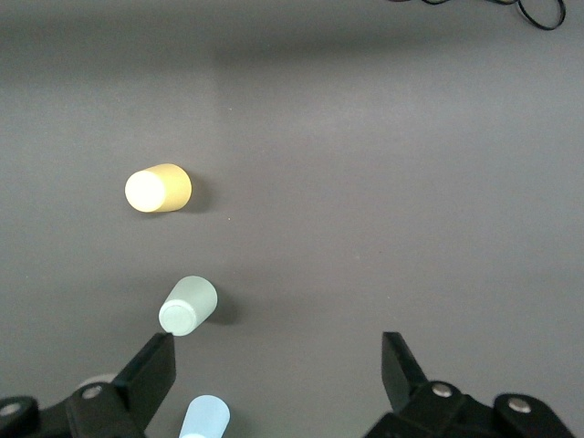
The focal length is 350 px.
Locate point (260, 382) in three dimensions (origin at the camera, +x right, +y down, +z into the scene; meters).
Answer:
(-0.059, 0.284, 0.615)

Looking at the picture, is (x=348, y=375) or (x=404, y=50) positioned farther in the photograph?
(x=348, y=375)

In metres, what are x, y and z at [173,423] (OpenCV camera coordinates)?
(-0.218, 0.367, 0.632)

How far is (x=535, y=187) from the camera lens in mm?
554

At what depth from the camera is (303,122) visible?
54.5cm

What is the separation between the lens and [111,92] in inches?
21.36

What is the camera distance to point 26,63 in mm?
538

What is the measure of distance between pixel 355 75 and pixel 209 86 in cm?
22.3

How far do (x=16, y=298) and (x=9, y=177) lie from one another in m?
0.207

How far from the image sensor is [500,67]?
20.78 inches

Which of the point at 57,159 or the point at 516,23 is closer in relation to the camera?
the point at 516,23

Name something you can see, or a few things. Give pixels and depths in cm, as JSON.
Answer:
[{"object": "green cup", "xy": [187, 305], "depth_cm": 50.1}, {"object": "yellow cup", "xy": [156, 189], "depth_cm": 48.1}, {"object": "blue cup", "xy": [204, 417], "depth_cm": 57.9}]

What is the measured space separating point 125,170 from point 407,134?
1.470ft

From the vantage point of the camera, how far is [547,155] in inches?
21.52

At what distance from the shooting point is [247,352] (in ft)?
1.992

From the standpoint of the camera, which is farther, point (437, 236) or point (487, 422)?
point (437, 236)

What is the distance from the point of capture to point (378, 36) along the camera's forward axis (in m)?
0.524

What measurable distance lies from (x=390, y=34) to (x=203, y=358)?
1.984 feet
